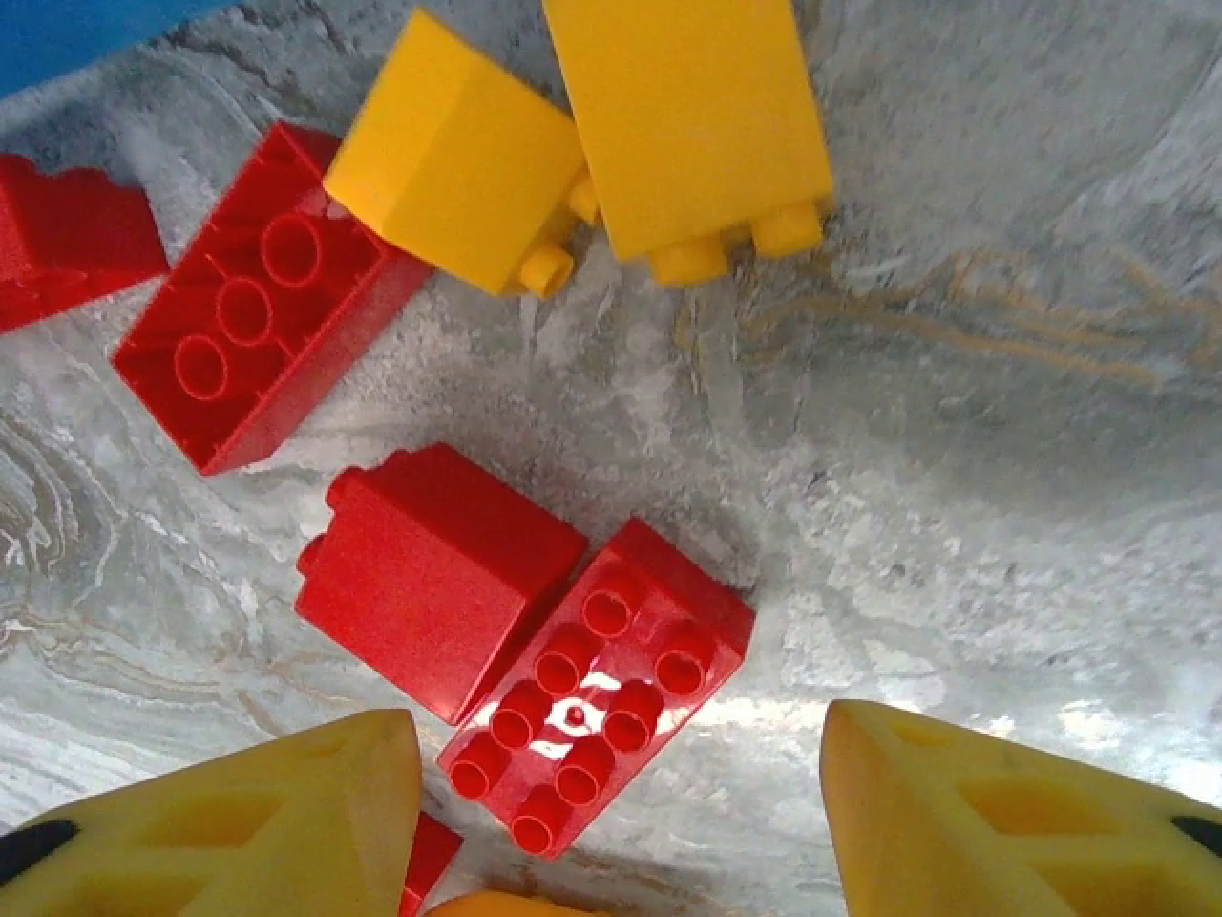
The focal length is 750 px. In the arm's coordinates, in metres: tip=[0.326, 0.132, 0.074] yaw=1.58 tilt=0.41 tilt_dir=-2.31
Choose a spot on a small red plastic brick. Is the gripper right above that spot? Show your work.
Small red plastic brick: at (646, 635)
Going straight down, the gripper lands at: (688, 626)
Error right in the image ≈ -0.008 m
Error up in the image ≈ -0.003 m
Image right, in the arm's axes = (cos(yaw), sin(yaw)) = (cos(1.58), sin(1.58)) = (-0.009, 1.000)
Image up, in the arm's axes = (-sin(yaw), cos(yaw)) = (-1.000, -0.009)
Move = error right · image right + error up · image up = -0.008 · (-0.009, 1.000) + (-0.003) · (-1.000, -0.009) = (0.003, -0.008) m
Goal = tip + move = (0.326, 0.132) + (0.003, -0.008) = (0.329, 0.124) m
Distance to move = √(0.003² + (-0.008)²) = 0.009 m
Lined up (within 0.02 m)? 0.009 < 0.02, so yes
